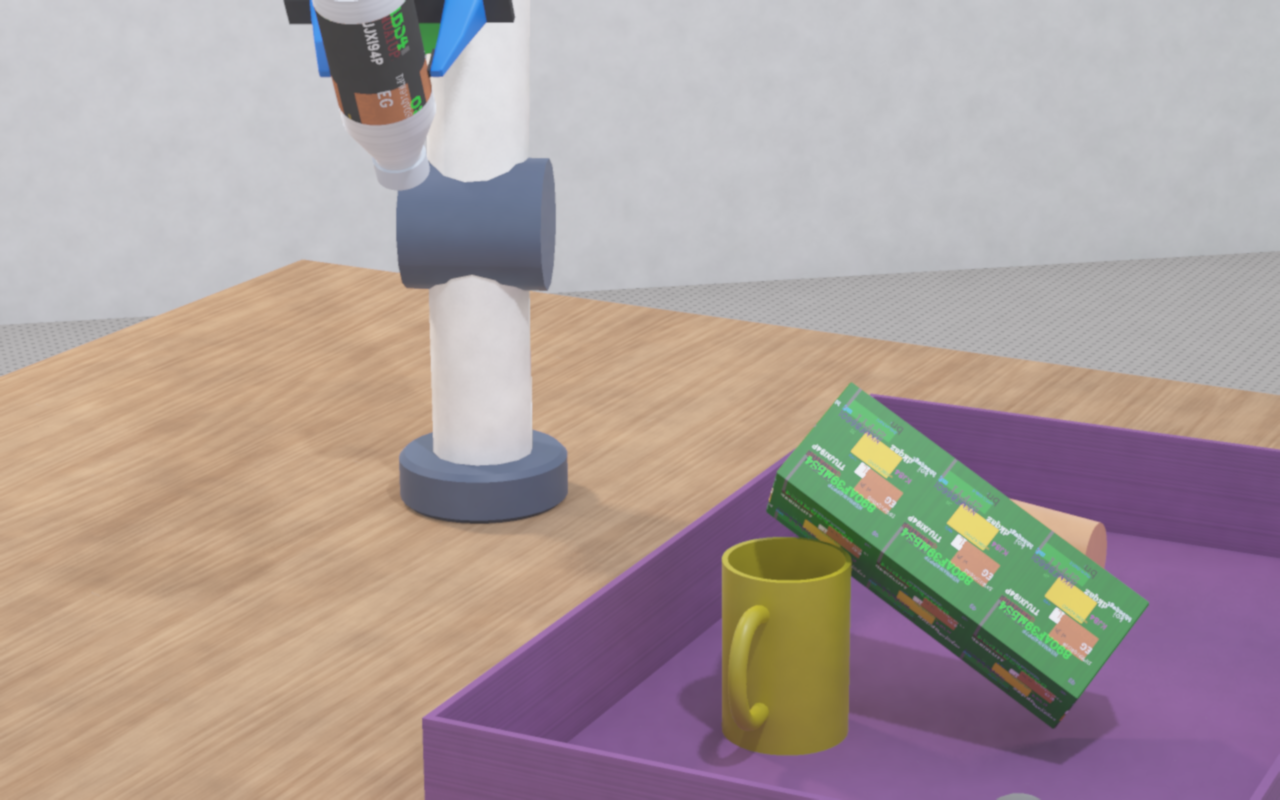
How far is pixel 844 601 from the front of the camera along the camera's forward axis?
58.96 inches

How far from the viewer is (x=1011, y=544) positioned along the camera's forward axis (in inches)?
58.68

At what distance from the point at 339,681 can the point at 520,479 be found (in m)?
0.288

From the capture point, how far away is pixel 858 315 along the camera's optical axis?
493.8 centimetres

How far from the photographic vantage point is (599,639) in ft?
5.063

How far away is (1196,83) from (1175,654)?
12.249 ft

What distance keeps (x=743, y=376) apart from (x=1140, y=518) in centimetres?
45.2

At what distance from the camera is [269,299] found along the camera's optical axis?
2.417 m

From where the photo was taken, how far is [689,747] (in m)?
1.516

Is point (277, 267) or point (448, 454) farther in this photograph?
point (277, 267)

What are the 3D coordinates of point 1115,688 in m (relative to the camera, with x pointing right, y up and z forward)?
(0.273, -0.166, 1.589)

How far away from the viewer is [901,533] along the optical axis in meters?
1.490

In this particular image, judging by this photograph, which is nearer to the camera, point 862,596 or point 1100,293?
point 862,596

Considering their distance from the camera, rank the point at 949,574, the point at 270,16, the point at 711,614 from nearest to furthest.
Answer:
1. the point at 949,574
2. the point at 711,614
3. the point at 270,16

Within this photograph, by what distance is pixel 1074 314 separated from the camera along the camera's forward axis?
4935 millimetres

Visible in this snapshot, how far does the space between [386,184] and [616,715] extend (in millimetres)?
324

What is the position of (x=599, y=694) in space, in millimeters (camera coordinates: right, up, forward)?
(-23, -165, 1553)
